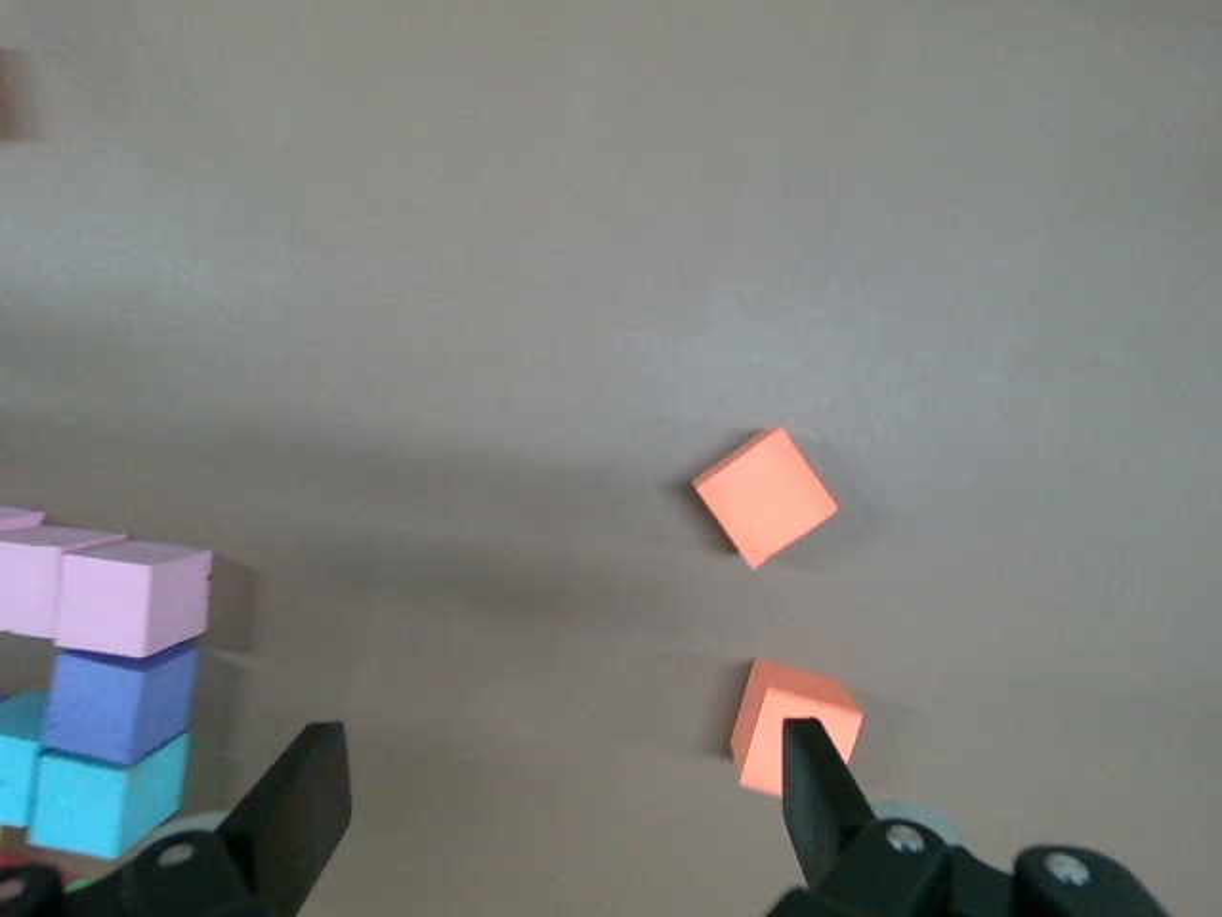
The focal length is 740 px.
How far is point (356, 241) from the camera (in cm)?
50.3
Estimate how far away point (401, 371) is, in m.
0.505
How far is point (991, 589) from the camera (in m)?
0.488
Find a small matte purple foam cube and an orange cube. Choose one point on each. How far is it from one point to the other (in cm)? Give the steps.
Small matte purple foam cube: at (134, 597), depth ~ 45.8 cm
Orange cube: at (760, 491), depth ~ 43.6 cm
Difference in the image plane ~ 39.2 cm
Depth difference = 45.8 - 43.6 = 2.2 cm
Total distance = sqrt(difference in the image plane**2 + depth difference**2) = sqrt(39.2**2 + 2.2**2) = 39.3 cm
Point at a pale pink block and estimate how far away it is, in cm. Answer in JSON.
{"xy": [31, 553], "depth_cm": 46.3}
